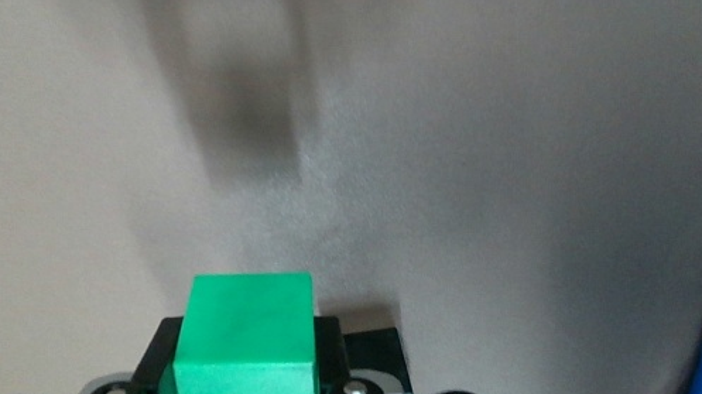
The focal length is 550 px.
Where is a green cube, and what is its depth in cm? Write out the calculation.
Location: (246, 355)
Edge pixels: (174, 366), (315, 363)
Size in pixels = √((315 - 174)² + (366 - 363)²) = 141 px
Real size ≈ 3.3 cm
Depth = focal length · real size / size in pixels = 550 · 3.3 / 141 = 12.9 cm
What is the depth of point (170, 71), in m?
0.192
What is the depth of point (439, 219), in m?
0.224
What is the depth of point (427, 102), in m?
0.200
